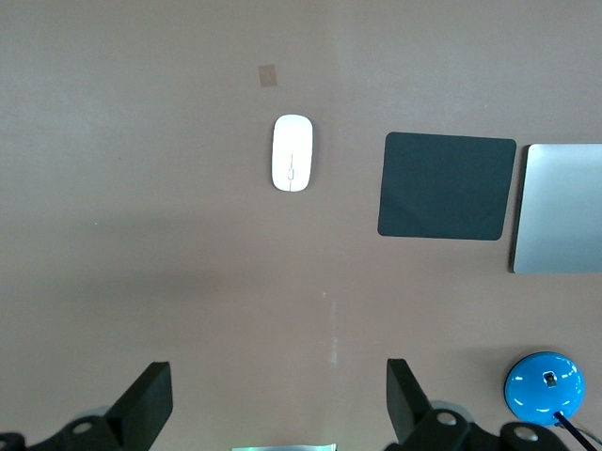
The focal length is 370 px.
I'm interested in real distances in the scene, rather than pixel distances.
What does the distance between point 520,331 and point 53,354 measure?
80.3cm

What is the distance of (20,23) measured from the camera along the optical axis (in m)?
0.50

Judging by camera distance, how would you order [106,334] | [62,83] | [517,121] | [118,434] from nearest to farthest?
[118,434]
[62,83]
[517,121]
[106,334]

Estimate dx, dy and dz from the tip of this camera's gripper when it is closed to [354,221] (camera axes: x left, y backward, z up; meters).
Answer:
(-0.090, -0.416, 0.075)

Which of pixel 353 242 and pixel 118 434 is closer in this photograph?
pixel 118 434

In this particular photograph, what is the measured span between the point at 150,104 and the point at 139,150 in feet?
0.23

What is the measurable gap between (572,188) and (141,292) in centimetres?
71.2

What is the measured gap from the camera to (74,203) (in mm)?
554

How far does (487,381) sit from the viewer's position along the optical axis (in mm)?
653

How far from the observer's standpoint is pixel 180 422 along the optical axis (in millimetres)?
646

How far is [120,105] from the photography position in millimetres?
527

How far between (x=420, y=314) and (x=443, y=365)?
11.0 cm

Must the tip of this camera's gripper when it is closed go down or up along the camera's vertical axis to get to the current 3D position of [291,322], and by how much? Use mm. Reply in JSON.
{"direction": "down", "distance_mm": 95}

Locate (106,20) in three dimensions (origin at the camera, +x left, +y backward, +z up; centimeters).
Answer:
(27.4, -50.2, 29.1)

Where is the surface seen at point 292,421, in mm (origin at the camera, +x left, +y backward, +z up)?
(21, -656, -347)

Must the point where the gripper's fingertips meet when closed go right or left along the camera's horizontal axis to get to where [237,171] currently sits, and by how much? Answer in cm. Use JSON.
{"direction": "left", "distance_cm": 9.1}

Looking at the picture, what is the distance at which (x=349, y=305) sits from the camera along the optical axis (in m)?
0.61

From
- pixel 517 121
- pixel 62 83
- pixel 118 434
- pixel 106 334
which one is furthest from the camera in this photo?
pixel 106 334

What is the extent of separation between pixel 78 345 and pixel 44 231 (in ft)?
0.65

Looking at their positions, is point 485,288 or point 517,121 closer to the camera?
point 517,121

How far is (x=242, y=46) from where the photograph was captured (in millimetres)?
518

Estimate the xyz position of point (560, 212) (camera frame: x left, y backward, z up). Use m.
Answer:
(-0.413, -0.582, 0.027)

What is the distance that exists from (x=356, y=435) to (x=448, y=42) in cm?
67.8

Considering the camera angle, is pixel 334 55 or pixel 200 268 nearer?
pixel 334 55

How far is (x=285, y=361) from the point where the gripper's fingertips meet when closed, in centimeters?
49.3

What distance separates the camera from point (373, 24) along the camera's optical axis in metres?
0.52

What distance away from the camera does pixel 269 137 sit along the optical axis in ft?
1.80
